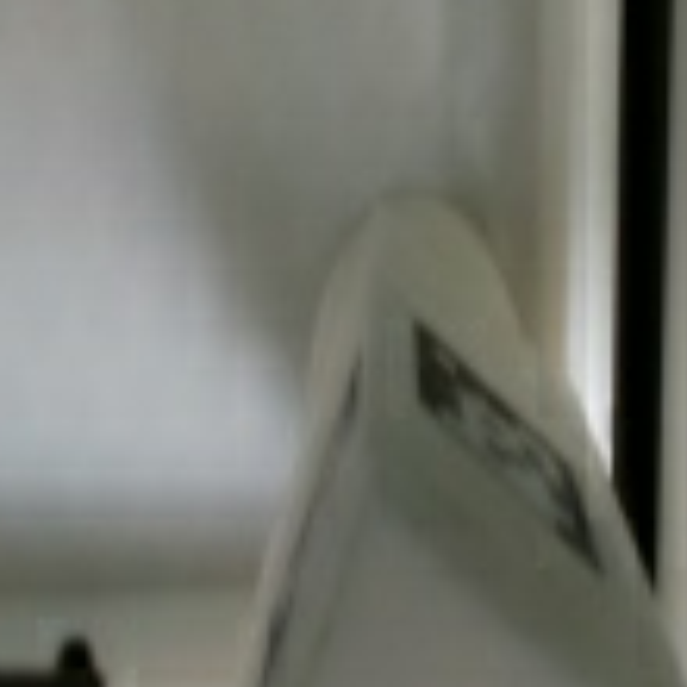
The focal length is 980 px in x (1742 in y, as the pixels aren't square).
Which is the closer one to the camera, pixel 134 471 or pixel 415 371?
pixel 415 371

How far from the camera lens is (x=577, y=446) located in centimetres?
11.5

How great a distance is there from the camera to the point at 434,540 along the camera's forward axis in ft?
0.23

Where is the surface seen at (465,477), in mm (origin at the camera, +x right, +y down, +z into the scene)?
(10, 6, 83)

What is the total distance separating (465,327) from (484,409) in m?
0.02

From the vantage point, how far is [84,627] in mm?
157

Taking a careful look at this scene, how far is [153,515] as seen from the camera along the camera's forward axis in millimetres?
159

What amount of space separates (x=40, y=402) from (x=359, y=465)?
0.309 feet

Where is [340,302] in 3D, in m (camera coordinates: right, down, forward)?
(0.000, -0.003, 0.148)

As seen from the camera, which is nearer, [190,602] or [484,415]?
[484,415]

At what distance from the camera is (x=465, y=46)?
0.15 metres

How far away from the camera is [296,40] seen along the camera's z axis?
0.15 meters

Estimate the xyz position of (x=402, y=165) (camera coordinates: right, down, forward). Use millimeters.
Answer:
(9, -15, 151)

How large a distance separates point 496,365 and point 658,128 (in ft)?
0.16

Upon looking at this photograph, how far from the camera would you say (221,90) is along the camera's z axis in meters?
0.15

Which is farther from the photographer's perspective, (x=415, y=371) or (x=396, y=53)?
(x=396, y=53)

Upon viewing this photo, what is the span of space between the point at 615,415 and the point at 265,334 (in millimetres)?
56

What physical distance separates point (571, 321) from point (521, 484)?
0.06m

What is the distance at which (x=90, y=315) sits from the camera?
0.509 feet

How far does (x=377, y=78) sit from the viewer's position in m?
0.15

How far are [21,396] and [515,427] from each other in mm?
85
